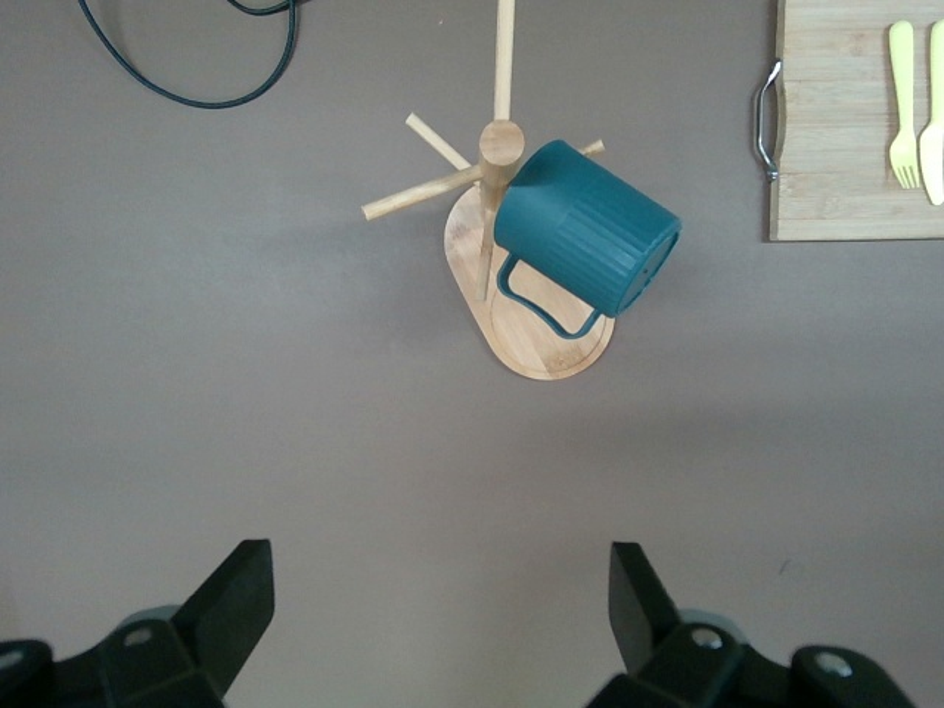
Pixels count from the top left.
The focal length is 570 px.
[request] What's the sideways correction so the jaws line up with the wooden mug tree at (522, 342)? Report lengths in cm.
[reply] 5.8 cm right
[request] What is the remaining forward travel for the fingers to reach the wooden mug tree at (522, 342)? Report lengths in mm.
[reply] 438 mm
